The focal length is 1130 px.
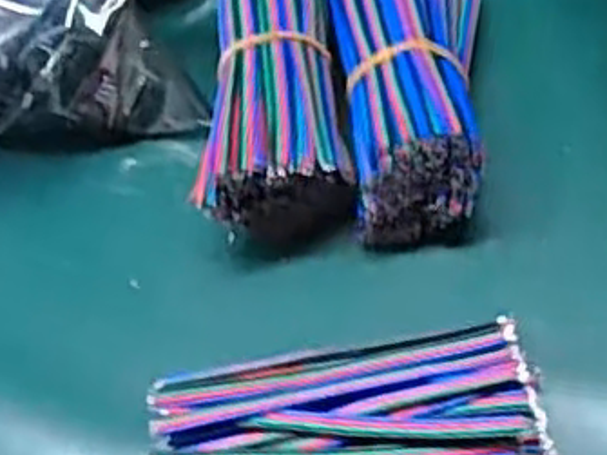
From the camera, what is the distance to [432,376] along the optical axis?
0.301m

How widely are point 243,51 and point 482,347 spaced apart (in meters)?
0.117

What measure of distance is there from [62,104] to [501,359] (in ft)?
0.540

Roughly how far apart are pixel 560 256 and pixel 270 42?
4.31 inches

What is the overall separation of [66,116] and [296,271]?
0.304 ft

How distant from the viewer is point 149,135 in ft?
1.244

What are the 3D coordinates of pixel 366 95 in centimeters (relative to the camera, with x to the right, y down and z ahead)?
(1.9, -4.0, 33.9)

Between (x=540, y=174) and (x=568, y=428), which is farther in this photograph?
(x=540, y=174)

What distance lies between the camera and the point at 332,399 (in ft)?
0.991

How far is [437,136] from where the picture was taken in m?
0.317

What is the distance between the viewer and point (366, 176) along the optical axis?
0.325 metres

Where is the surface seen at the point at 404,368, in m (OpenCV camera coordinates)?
(0.027, 0.038, 0.303)

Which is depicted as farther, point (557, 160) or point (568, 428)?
point (557, 160)

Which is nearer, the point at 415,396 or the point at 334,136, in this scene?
the point at 415,396

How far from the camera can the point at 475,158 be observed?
321 millimetres

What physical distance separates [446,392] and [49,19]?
0.552 ft

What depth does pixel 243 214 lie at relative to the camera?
33.2cm

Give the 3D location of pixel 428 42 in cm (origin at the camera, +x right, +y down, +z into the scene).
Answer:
(3.8, -5.6, 34.0)

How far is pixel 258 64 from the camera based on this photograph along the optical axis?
1.127 feet

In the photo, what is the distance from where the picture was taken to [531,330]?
32.2cm

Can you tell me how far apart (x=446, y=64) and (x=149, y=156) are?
106 millimetres
